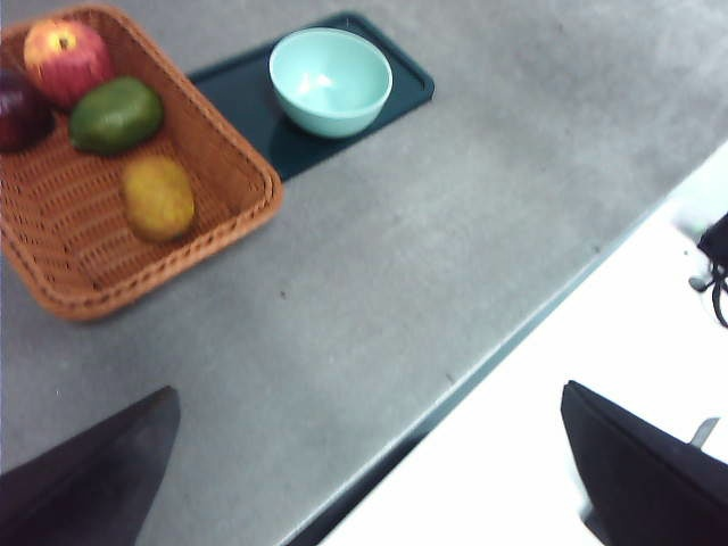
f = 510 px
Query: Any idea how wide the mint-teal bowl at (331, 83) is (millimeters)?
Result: The real-world width of the mint-teal bowl at (331, 83) is close to 123 millimeters.
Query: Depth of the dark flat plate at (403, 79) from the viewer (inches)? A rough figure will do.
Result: From where the picture was taken, the dark flat plate at (403, 79) is about 24 inches away.
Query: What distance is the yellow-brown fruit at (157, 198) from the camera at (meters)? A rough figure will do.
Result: The yellow-brown fruit at (157, 198) has a depth from the camera of 0.41 meters.
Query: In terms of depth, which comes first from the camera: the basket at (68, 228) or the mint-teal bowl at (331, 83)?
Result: From the camera's viewpoint, the closer of the basket at (68, 228) and the mint-teal bowl at (331, 83) is the basket.
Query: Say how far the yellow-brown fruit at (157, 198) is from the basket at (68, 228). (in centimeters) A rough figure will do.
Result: The distance from the yellow-brown fruit at (157, 198) to the basket at (68, 228) is 9 centimeters.
